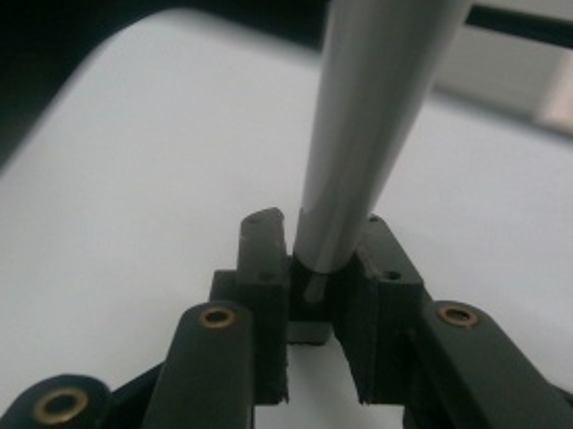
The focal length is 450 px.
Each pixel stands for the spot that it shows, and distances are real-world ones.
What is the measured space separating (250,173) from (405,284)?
80 millimetres

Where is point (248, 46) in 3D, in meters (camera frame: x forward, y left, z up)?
(0.166, 0.014, 0.062)

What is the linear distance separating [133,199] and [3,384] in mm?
73

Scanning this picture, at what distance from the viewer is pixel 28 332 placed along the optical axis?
146 millimetres

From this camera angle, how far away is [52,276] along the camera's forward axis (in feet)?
0.501

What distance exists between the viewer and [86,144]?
0.176 m

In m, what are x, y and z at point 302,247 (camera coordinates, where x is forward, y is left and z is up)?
(0.083, -0.003, -0.006)

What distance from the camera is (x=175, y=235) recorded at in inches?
5.67

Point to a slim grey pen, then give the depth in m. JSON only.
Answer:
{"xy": [370, 106], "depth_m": 0.051}

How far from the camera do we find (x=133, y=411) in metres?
0.062

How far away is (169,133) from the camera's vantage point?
0.163 meters

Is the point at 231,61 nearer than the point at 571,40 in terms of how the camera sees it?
Yes

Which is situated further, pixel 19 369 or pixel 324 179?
pixel 19 369

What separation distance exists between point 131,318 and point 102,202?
1.87 inches

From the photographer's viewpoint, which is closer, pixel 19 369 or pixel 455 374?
pixel 455 374

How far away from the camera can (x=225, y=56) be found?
16.8 centimetres

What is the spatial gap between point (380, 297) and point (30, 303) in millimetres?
130

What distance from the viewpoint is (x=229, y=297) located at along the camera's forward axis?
80 mm
